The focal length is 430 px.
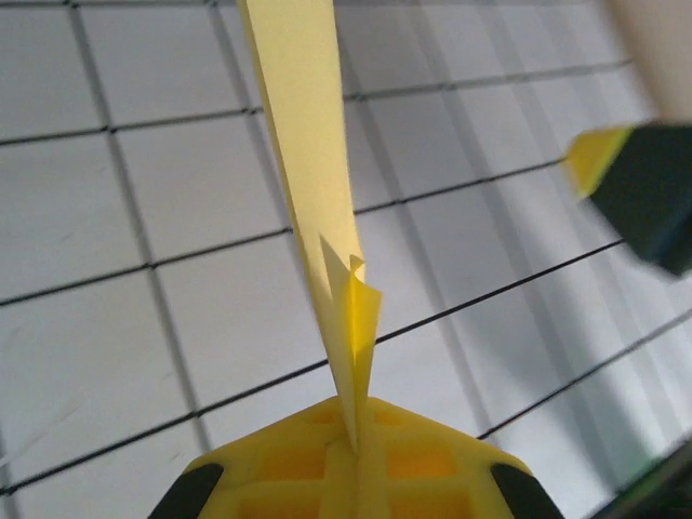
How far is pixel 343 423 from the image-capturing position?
7.8 centimetres

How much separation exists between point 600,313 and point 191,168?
15.56 inches

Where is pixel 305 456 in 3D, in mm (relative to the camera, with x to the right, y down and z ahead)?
(-6, 33, 72)

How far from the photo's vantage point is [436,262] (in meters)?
0.361

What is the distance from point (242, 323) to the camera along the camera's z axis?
0.292 metres

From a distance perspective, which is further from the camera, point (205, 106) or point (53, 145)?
point (205, 106)

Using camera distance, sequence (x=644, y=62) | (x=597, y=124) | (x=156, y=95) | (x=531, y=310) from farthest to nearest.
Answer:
(x=644, y=62) > (x=597, y=124) > (x=531, y=310) > (x=156, y=95)

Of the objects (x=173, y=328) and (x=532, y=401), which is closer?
(x=173, y=328)

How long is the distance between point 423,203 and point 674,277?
8.61 inches

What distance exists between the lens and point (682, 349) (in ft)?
1.465

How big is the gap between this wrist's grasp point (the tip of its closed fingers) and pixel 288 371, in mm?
209

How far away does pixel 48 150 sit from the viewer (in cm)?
27.4

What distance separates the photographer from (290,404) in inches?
11.43

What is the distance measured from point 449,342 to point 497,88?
273 mm

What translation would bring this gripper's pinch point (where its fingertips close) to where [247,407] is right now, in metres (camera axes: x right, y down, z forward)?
(-0.065, 0.061, 0.186)

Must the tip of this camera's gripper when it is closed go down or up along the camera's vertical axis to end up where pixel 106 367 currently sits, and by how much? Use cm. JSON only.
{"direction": "down", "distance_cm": 2.9}

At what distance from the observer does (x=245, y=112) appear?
33.2 centimetres

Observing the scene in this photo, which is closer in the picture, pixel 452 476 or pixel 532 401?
pixel 452 476

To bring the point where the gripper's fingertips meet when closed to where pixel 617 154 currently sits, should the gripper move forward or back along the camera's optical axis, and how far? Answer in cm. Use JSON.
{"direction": "forward", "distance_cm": 8.0}

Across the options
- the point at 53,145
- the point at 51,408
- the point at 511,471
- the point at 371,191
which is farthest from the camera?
the point at 371,191

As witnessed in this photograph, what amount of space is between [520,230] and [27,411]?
400 millimetres

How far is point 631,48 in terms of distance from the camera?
55.2 centimetres

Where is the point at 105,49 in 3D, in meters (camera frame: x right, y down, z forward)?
(-0.171, -0.152, 0.303)

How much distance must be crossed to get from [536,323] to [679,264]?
0.752ft

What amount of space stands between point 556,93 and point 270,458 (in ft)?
1.715

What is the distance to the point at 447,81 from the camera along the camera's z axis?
417mm

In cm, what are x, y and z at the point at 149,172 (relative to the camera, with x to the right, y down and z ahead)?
(-13.4, -6.2, 29.4)
